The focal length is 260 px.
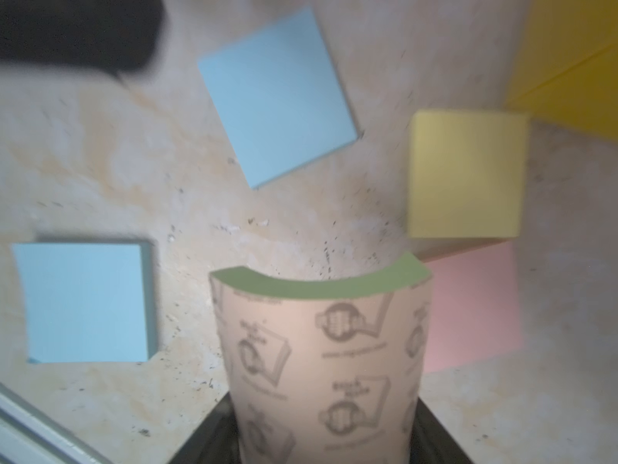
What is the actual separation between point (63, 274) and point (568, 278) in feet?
1.160

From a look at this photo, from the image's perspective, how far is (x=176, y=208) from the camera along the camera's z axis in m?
0.181

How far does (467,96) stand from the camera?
0.173m

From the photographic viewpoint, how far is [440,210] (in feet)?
0.556

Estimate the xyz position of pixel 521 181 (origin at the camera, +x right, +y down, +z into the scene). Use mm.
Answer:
(141, -31, 167)

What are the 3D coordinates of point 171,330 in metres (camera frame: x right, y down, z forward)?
(-0.098, 0.066, 0.189)

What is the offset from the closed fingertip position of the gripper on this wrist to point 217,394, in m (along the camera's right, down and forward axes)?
(-0.073, 0.059, 0.100)

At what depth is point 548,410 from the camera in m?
0.193

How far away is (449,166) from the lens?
0.549 feet

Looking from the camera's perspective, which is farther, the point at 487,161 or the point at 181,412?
the point at 181,412

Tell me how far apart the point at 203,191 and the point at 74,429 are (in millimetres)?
193

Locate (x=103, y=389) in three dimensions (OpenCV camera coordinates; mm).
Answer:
(-150, 108, 193)

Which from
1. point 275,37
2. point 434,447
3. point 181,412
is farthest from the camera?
point 181,412

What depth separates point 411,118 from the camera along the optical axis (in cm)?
17.4

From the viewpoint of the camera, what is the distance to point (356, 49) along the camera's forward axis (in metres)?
0.171

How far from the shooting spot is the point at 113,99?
0.175 meters

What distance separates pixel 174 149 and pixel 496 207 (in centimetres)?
21.6

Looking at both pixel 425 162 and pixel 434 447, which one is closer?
pixel 434 447

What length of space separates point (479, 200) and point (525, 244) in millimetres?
54

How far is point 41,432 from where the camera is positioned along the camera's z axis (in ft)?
0.639

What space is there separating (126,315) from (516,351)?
11.18 inches

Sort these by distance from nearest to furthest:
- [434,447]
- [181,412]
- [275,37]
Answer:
[434,447], [275,37], [181,412]

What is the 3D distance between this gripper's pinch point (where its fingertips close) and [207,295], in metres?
0.121

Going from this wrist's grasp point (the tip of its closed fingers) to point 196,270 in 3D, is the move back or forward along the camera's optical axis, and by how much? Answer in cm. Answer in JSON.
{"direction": "forward", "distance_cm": 9.2}

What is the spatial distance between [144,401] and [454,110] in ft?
0.962

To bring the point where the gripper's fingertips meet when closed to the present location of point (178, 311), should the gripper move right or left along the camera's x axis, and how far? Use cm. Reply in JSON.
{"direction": "left", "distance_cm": 9.8}

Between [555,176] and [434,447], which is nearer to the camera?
[434,447]
